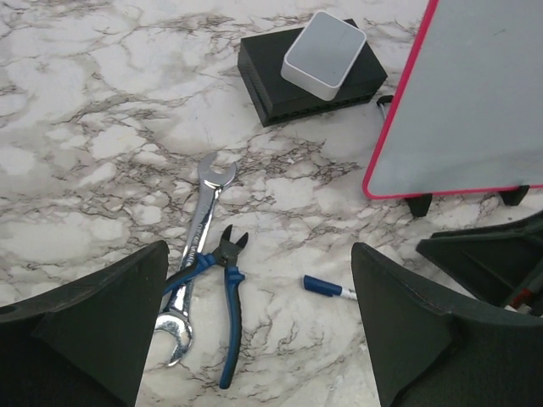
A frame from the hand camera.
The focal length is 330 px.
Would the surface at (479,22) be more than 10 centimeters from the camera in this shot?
yes
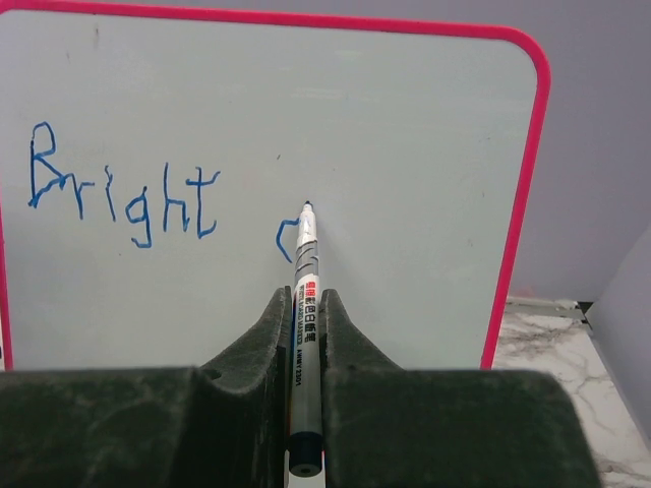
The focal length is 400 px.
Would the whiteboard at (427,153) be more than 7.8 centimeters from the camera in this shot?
yes
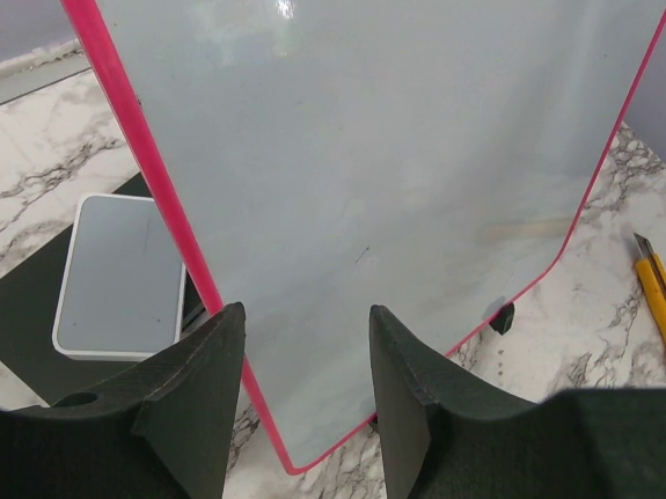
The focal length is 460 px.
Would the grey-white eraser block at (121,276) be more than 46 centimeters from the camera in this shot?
no
